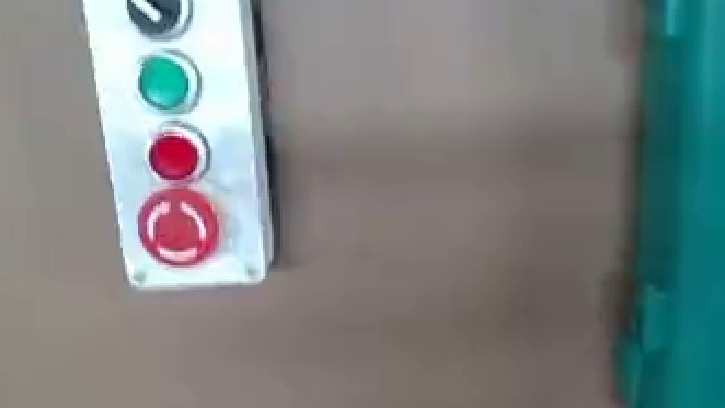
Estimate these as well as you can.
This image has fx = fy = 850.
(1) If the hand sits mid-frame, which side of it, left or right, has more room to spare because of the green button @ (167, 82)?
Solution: Right.
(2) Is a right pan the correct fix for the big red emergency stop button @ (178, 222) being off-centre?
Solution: No.
